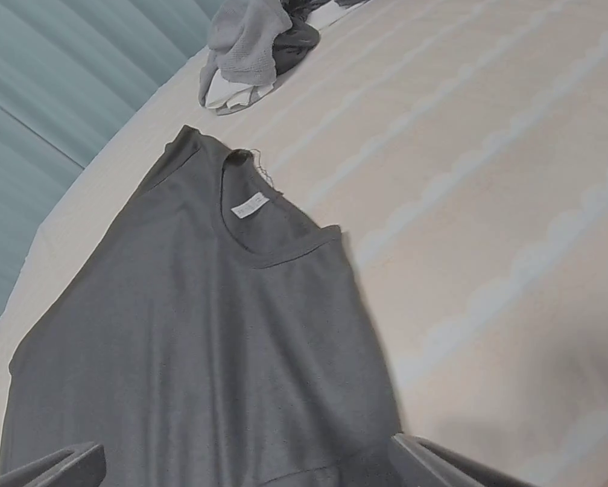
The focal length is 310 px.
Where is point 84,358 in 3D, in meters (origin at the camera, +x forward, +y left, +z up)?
(0.290, 0.253, -0.131)

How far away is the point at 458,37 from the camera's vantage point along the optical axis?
286mm

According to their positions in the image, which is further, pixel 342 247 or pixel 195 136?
pixel 195 136

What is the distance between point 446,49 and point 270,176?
0.22m

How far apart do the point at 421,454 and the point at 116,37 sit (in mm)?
1705

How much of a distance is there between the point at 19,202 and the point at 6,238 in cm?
29.7

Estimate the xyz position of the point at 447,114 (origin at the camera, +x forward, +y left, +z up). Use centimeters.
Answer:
(23.5, -11.3, 10.0)

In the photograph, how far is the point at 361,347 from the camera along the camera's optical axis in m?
0.16

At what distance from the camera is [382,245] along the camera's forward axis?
19.9cm

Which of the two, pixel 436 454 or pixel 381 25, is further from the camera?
pixel 381 25

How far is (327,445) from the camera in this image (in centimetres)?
13.6

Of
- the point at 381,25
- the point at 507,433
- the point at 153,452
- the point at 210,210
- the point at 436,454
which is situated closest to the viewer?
the point at 436,454

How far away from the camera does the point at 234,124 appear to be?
432mm

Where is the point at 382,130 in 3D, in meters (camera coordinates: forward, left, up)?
(0.261, -0.067, 0.094)

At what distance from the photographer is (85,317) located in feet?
1.12

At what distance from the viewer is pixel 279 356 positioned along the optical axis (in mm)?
182

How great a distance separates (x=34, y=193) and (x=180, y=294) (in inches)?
68.97

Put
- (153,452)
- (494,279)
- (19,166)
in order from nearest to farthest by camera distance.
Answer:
1. (494,279)
2. (153,452)
3. (19,166)

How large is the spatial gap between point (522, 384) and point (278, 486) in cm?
12.7

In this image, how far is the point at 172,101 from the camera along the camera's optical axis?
0.79 meters

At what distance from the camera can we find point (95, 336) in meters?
0.30

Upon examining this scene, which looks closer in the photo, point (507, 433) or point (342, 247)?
point (507, 433)

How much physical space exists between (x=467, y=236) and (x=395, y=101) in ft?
0.52
